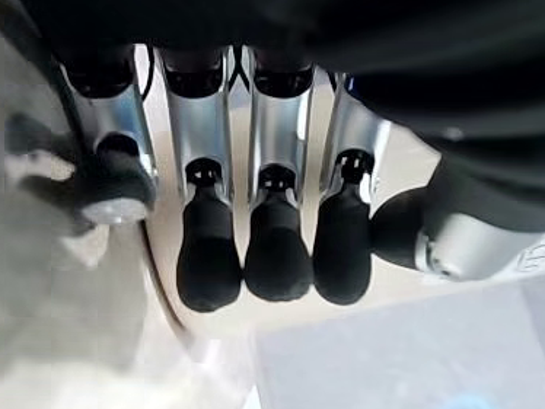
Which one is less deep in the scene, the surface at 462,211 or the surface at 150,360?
It looks like the surface at 462,211 is nearer.
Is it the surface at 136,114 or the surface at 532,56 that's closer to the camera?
The surface at 532,56 is nearer the lens.
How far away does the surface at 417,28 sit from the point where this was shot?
It's about 60 mm away.
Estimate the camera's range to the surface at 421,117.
The depth is 74 mm.
